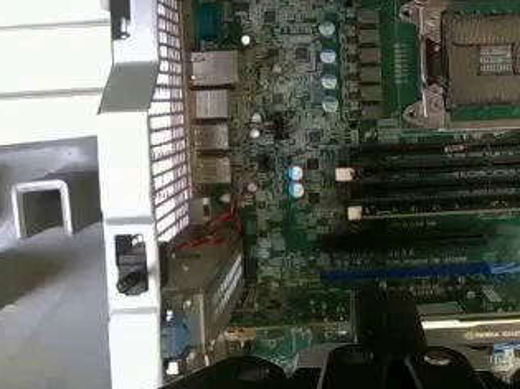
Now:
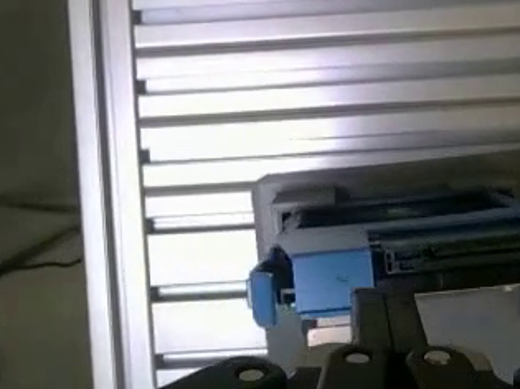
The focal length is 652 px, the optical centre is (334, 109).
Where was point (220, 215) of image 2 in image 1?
out of view
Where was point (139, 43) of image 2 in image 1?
out of view
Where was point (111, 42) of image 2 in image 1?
out of view
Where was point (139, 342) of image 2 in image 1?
out of view
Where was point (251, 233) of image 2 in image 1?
out of view
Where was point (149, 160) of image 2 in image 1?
out of view
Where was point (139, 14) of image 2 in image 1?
out of view
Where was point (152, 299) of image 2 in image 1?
out of view
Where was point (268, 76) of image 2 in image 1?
out of view
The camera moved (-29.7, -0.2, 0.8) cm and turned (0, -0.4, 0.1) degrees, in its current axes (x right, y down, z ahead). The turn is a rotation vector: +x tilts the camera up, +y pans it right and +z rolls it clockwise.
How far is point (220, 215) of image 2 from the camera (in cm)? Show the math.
Same point in image 1: out of view, so can't triangulate
Estimated depth ≈ 37.2 cm
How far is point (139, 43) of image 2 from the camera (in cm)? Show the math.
Same point in image 1: out of view, so can't triangulate
Estimated depth ≈ 37.2 cm
